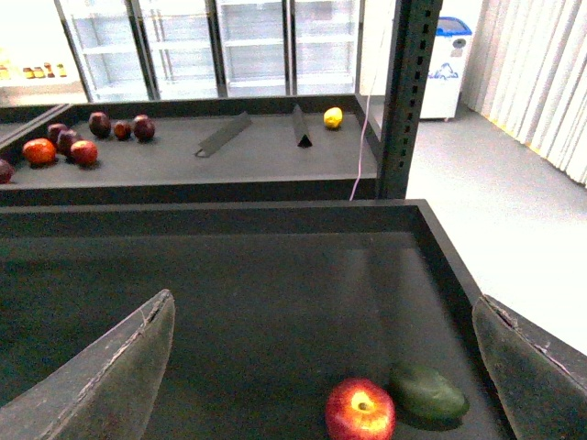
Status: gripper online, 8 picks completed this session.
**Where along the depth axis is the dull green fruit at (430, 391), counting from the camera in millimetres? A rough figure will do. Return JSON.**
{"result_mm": 444}

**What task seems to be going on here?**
A gripper seems to be picking or sorting produce from a dark bin.

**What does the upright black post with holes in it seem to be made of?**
It seems to be made of metal.

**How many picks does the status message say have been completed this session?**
The status message says 8 picks have been completed.

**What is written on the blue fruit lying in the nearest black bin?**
There is no blue fruit there; the nearest black bin holds a red round item and a dark green one.

